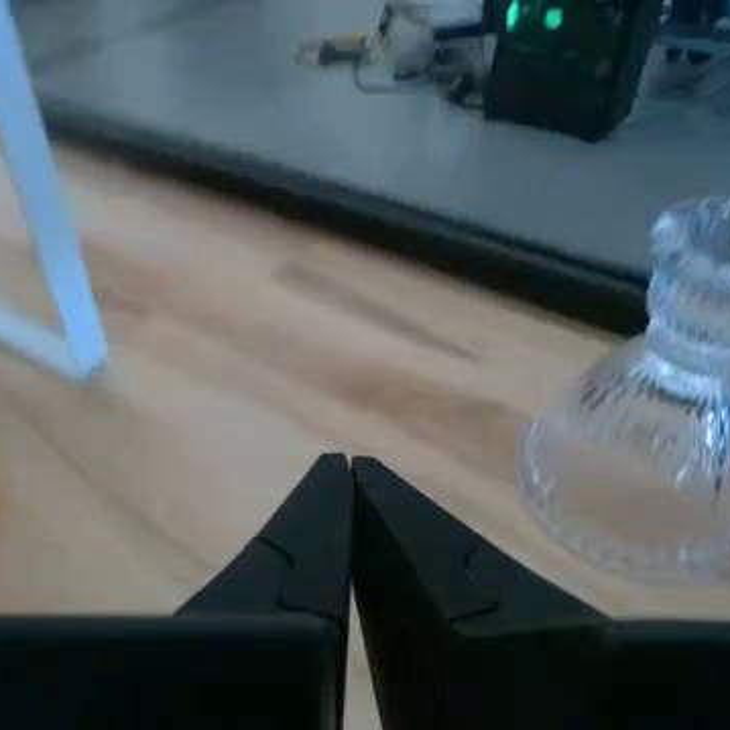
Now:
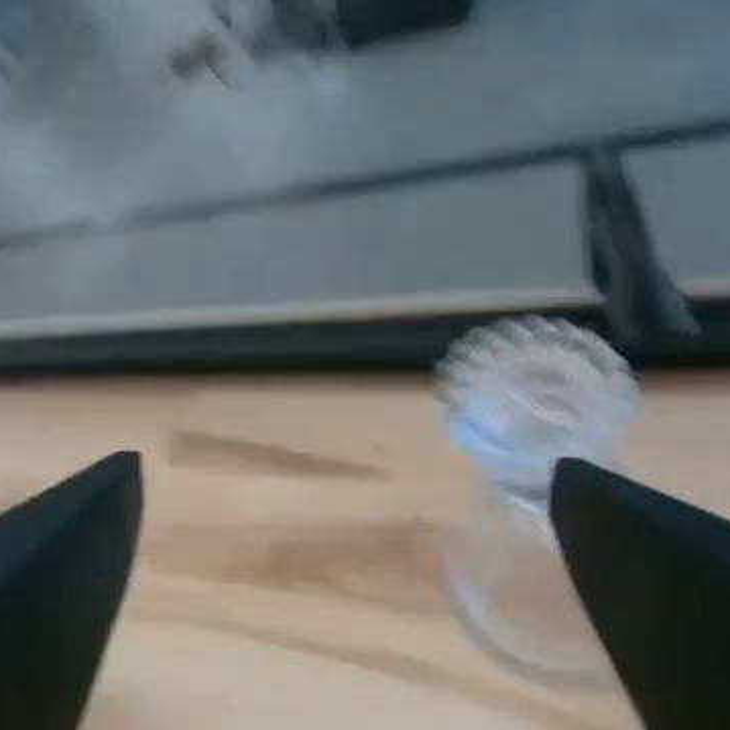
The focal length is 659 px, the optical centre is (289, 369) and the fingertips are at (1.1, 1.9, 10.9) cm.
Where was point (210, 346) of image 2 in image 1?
[351, 204]
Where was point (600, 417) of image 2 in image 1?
out of view
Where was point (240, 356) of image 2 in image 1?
[377, 223]
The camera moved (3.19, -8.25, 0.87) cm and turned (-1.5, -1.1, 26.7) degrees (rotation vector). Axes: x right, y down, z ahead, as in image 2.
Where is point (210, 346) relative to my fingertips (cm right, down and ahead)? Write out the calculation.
In image 1: (351, 204)
Lens distortion: small
With the camera's turn undone = (351, 204) rotated by (1.5, 1.1, -26.7) degrees = (278, 173)
Parallax in y = 173 - 346 = -173 px
Pixels from centre = 173 - 369 = -196 px
Depth = (focal length * move down - pixels from centre * move ahead) / parallax = (659 * (-8.25) - (-196) * 0.87) / (-173) = (-5436.75 - (-170.52)) / (-173) = -5266.23 / (-173) = 30.4 cm
Right of the camera = (x - centre x) * depth / focal length = (210 - 289) * 30.4 / 659 = -3.6 cm
Down from the camera = (y - centre y) * depth / focal length = (346 - 369) * 30.4 / 659 = -1.1 cm
From the fingertips = (right, down, depth) - fingertips = (-3.6, -1.1, 30.4) - (1.1, 1.9, 10.9) = (-4.7, -3.0, 19.5) cm
Between the fingers? no
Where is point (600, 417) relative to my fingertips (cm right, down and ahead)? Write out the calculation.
In image 1: out of view, so can't triangulate
Estimated depth ~ 13.2 cm
Right of the camera = (x - centre x) * depth / focal length = (600 - 289) * 13.2 / 659 = 6.2 cm
Down from the camera = (y - centre y) * depth / focal length = (417 - 369) * 13.2 / 659 = 1.0 cm
From the fingertips = (right, down, depth) - fingertips = (6.2, 1.0, 13.2) - (1.1, 1.9, 10.9) = (5.1, -0.9, 2.3) cm
Between the fingers? no
